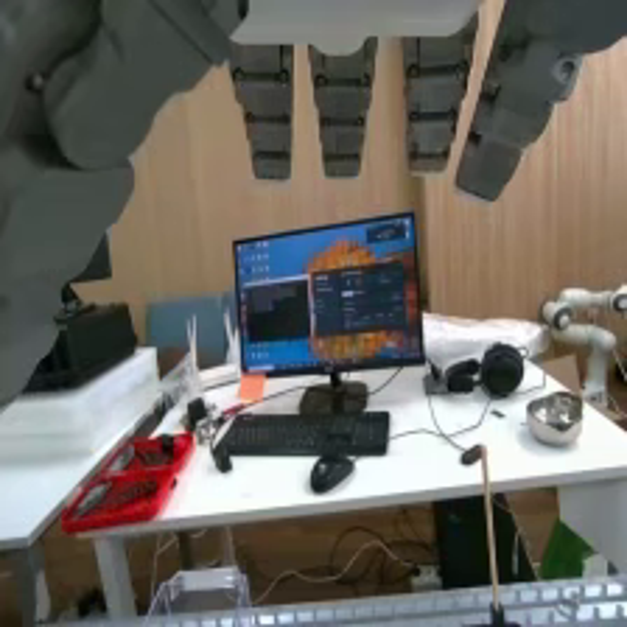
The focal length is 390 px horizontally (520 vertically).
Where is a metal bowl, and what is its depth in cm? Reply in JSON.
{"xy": [555, 418], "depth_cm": 83.2}
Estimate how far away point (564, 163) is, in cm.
250.6
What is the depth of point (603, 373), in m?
2.424
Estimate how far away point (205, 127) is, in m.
2.787
